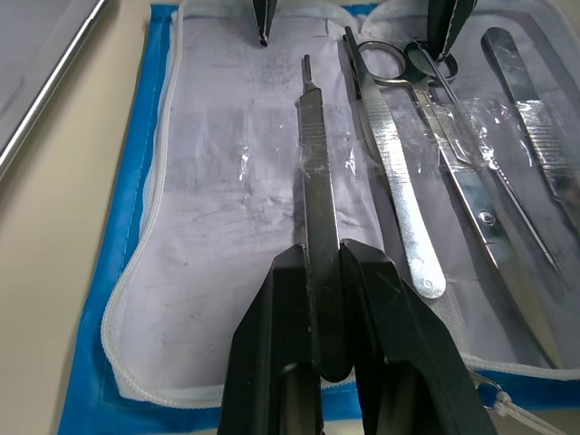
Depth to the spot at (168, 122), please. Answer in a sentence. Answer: The spot at (168, 122) appears at a camera distance of 13.8 centimeters.
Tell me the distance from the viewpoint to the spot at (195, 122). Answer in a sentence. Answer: The spot at (195, 122) lies at roughly 13.8 centimeters from the camera.
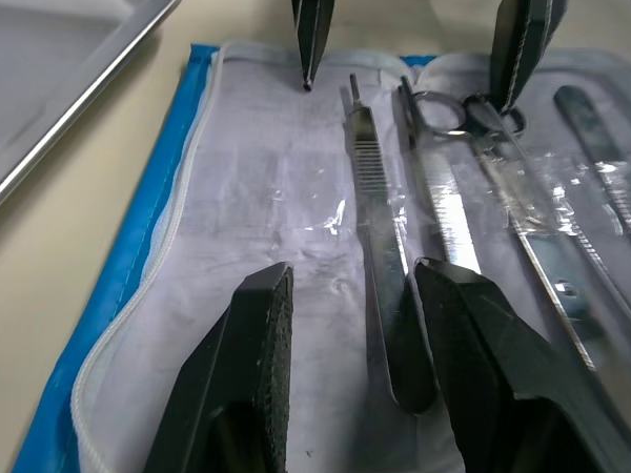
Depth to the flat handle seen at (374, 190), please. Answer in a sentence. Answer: The flat handle seen at (374, 190) appears at a camera distance of 13.0 centimeters.
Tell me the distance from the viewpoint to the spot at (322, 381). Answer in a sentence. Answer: The spot at (322, 381) lies at roughly 9.5 centimeters from the camera.
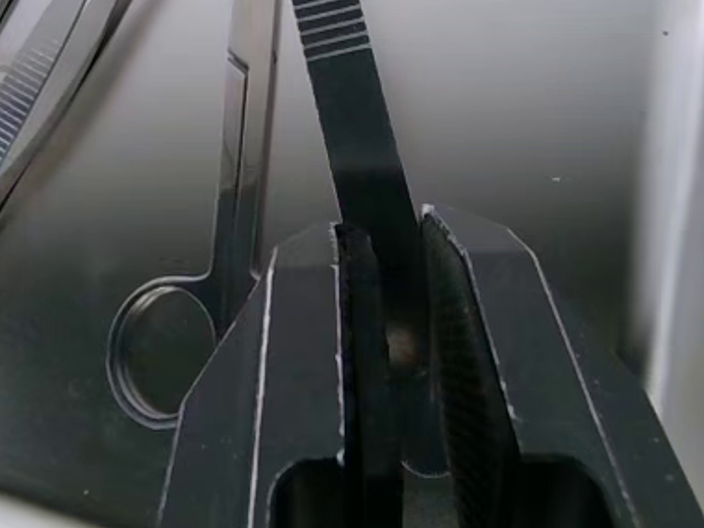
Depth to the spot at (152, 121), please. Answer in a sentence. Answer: The spot at (152, 121) appears at a camera distance of 12.8 centimeters.
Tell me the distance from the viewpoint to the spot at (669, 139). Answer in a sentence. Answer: The spot at (669, 139) lies at roughly 11.3 centimeters from the camera.
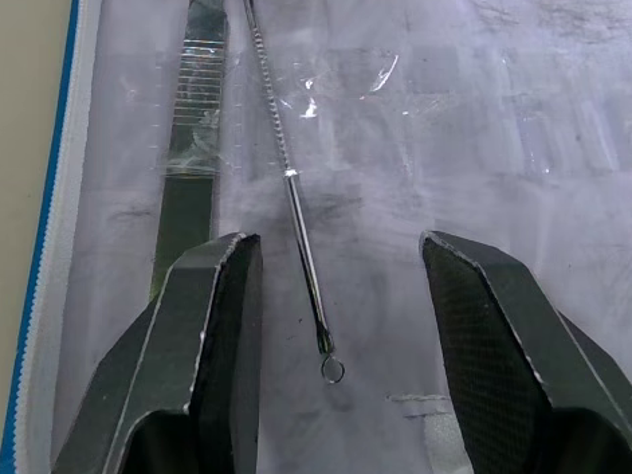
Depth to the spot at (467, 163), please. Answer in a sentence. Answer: The spot at (467, 163) appears at a camera distance of 11.5 centimeters.
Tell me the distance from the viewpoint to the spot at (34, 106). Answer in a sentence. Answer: The spot at (34, 106) lies at roughly 11.2 centimeters from the camera.
